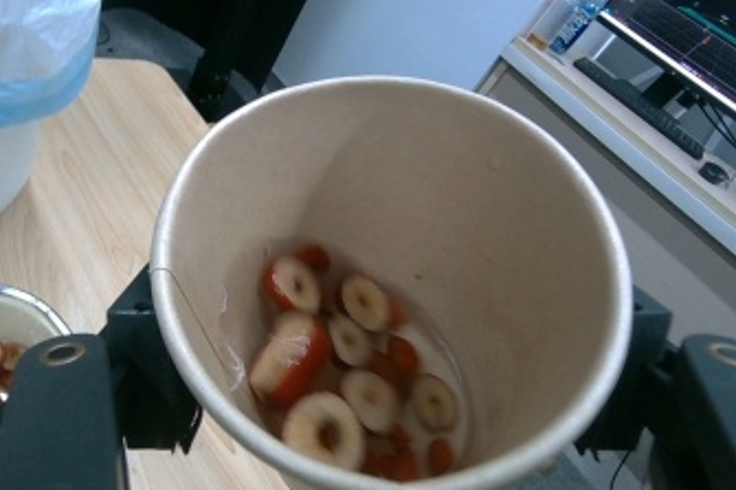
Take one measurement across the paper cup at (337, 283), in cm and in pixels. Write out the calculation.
Actual size ≈ 7.0 cm
Endpoints: (152, 283), (631, 283)
Apparent size = 631 - 152 = 479 px
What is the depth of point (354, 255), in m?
0.137
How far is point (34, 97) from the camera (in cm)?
27.3
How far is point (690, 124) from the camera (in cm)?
169.0
